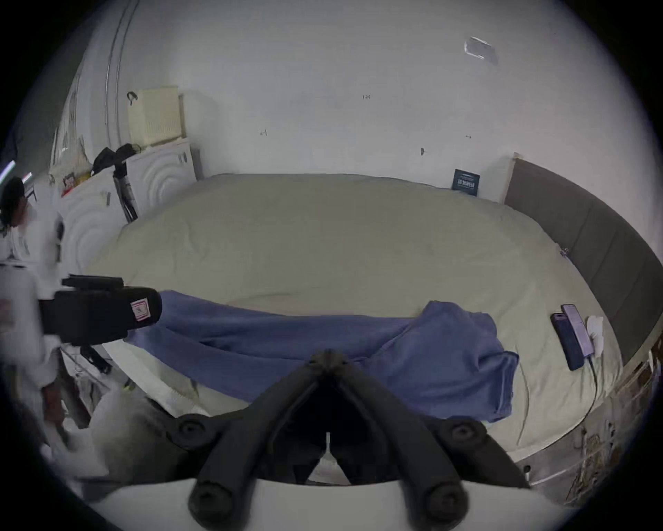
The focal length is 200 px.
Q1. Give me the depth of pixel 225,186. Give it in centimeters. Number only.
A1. 88

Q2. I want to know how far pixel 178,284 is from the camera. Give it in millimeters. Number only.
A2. 333

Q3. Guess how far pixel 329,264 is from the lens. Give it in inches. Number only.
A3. 15

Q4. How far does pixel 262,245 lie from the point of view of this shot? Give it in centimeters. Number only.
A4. 43

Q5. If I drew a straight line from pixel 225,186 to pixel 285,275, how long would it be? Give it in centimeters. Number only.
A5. 83

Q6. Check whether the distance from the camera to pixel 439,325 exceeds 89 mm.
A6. yes

